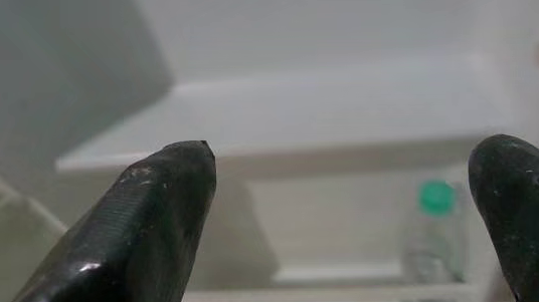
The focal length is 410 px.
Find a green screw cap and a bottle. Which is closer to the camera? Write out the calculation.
Green screw cap: at (435, 195), depth ~ 32.8 cm
Bottle: at (433, 250), depth ~ 38.0 cm
Comparison: 32.8 < 38.0
Closer: green screw cap
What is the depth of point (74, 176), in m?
0.300
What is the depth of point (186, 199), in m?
0.081
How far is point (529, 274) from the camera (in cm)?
7.6
